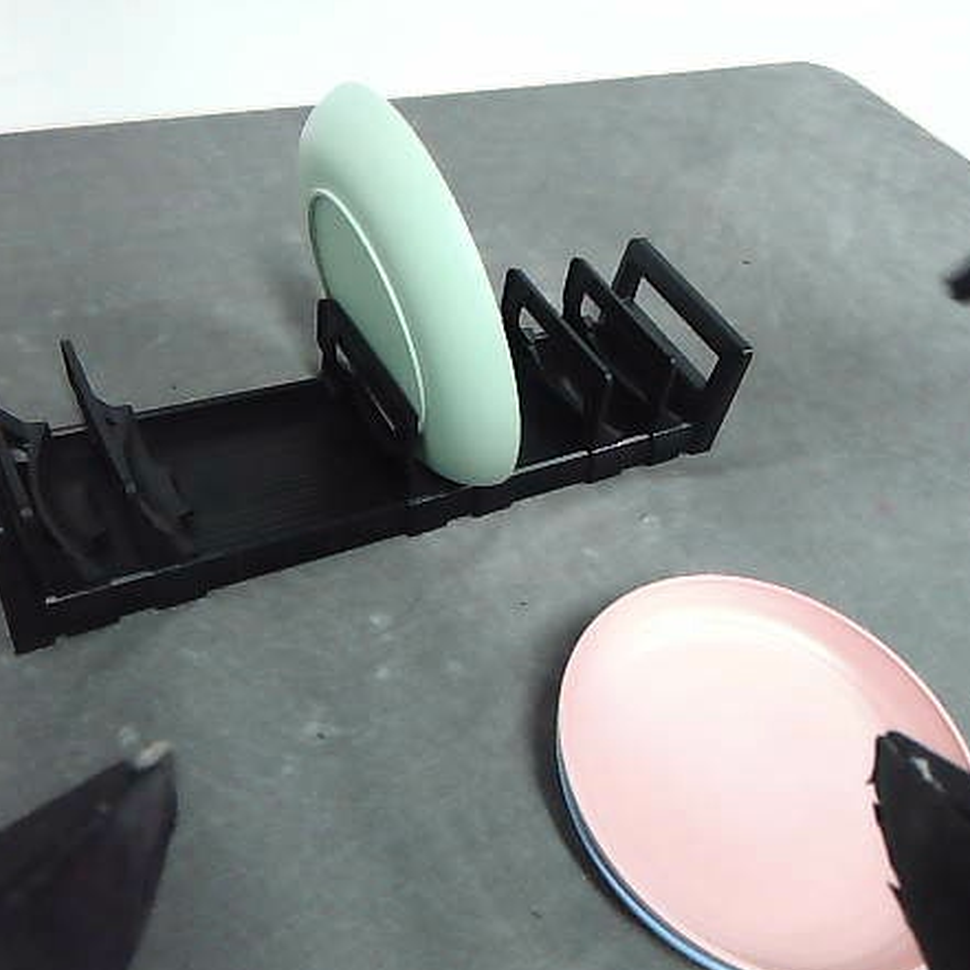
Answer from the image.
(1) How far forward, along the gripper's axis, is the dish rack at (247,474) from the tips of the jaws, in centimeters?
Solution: 40.0
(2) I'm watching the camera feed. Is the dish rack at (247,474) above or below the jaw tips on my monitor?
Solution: above
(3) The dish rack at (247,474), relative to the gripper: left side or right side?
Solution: left
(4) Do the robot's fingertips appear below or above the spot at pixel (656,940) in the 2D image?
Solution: above
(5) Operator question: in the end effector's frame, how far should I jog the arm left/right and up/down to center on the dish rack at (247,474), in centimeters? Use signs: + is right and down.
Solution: -14.9, 8.7
